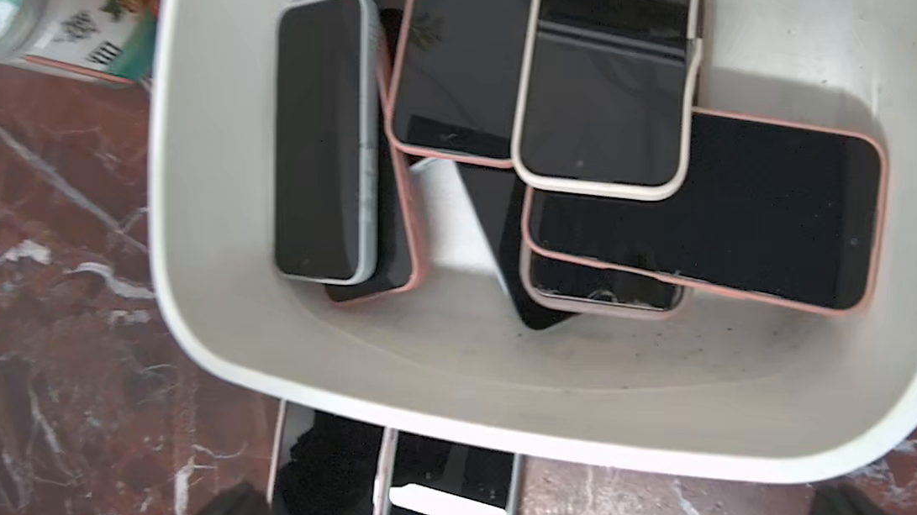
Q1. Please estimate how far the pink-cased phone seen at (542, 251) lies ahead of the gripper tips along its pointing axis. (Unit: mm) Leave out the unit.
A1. 157

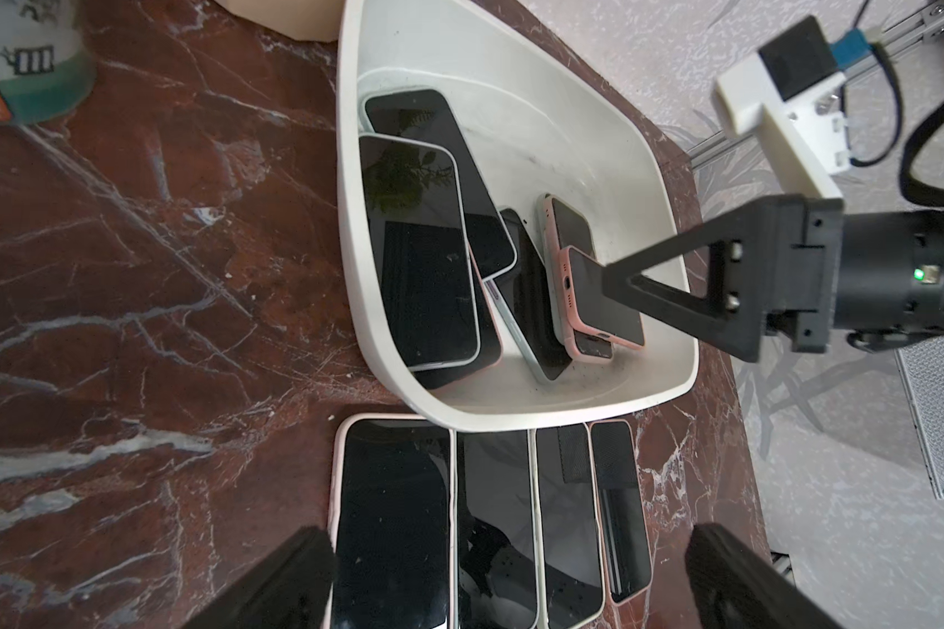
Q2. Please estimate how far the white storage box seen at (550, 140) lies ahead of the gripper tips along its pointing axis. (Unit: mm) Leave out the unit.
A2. 380

